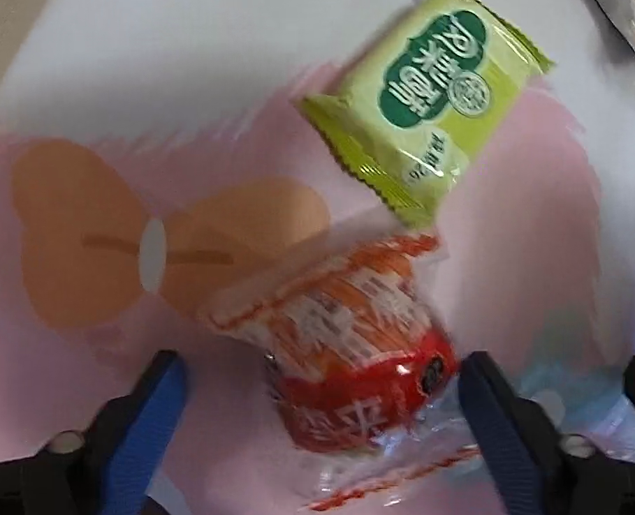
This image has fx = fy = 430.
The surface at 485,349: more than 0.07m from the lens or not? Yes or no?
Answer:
Yes
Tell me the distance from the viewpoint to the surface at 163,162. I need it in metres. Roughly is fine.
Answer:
0.11
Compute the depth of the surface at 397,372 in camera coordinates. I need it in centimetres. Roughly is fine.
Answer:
8
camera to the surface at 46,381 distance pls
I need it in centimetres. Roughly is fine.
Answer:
10
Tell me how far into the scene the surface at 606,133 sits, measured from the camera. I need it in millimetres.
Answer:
116
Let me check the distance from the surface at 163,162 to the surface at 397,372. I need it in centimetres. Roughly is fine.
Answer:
8
